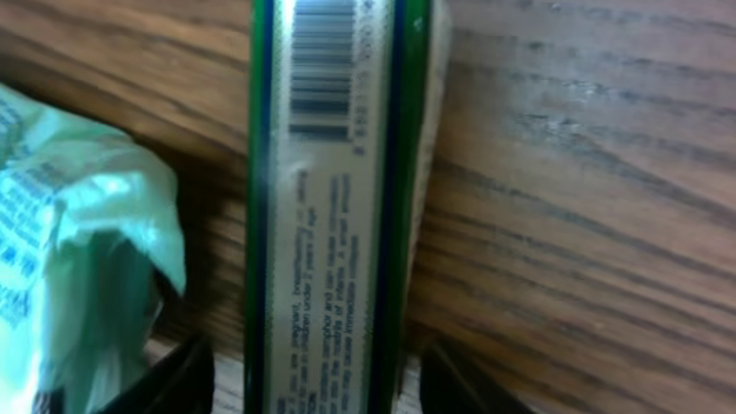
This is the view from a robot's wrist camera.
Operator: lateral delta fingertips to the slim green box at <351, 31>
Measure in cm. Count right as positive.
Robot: 0.6
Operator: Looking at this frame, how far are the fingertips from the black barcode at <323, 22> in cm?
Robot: 6.7
